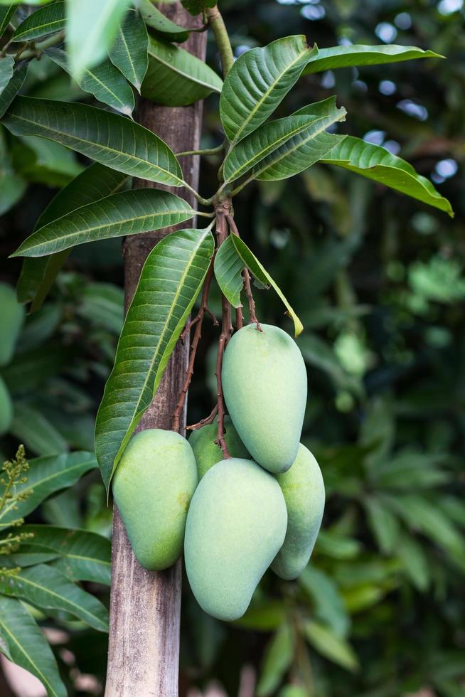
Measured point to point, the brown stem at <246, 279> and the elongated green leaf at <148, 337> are 9.1 cm apart.
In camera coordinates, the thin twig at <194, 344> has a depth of 85.4 cm.
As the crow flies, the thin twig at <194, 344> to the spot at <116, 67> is 21.8 cm.
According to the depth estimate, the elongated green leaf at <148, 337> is 80.9 cm from the camera.
